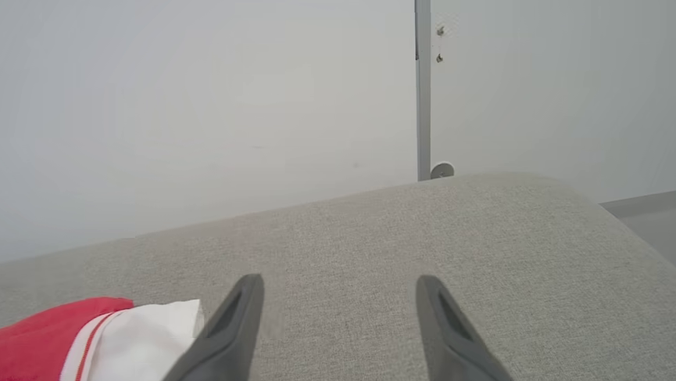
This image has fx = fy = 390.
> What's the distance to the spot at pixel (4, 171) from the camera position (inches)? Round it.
21in
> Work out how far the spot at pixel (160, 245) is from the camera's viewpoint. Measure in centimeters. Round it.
41cm
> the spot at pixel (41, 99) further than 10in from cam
yes
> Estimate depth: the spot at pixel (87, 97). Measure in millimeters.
507mm
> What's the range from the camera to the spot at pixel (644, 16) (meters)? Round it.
0.60m
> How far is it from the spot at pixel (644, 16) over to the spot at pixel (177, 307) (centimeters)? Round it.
75cm
